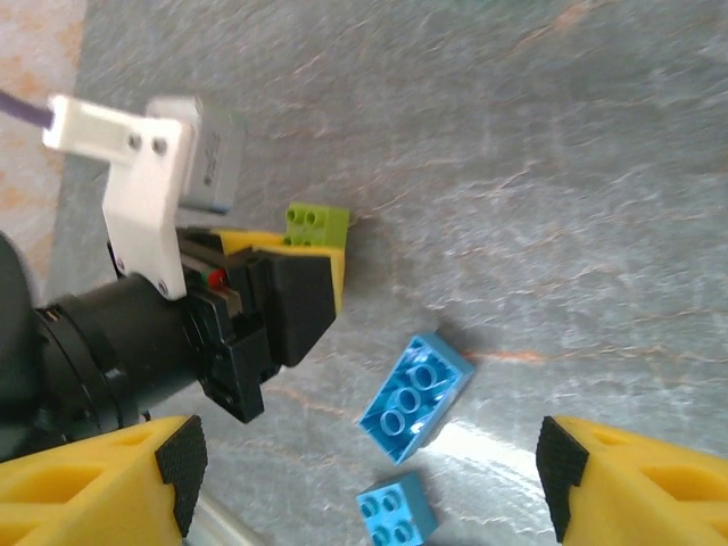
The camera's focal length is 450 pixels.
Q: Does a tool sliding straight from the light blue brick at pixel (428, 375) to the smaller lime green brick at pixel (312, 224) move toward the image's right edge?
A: no
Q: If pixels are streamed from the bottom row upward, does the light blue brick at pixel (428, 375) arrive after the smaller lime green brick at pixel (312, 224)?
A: no
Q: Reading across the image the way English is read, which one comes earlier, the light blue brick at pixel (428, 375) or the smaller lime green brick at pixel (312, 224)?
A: the smaller lime green brick
